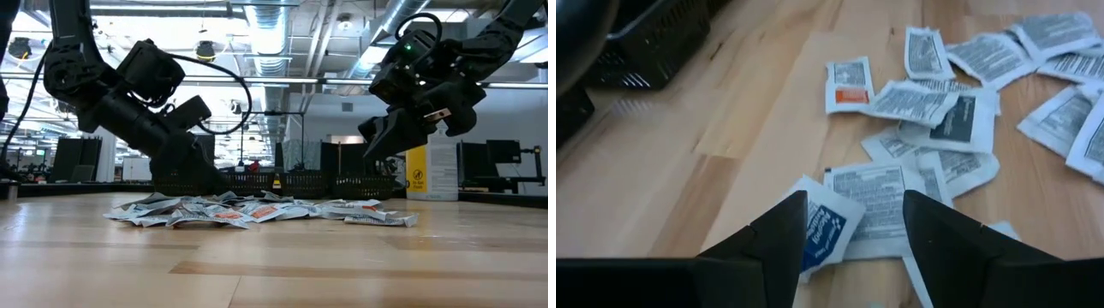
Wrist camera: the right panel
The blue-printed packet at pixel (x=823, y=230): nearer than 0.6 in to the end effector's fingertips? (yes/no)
no
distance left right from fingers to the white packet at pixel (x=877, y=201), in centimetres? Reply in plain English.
Seen from the wrist camera, the white packet at pixel (x=877, y=201) is offset from the fingertips by 1.2 cm to the right.
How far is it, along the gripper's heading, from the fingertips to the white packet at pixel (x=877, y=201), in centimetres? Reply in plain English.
Ignoring sideways offset, the white packet at pixel (x=877, y=201) is ahead of the fingertips along the approach axis by 2.1 cm.
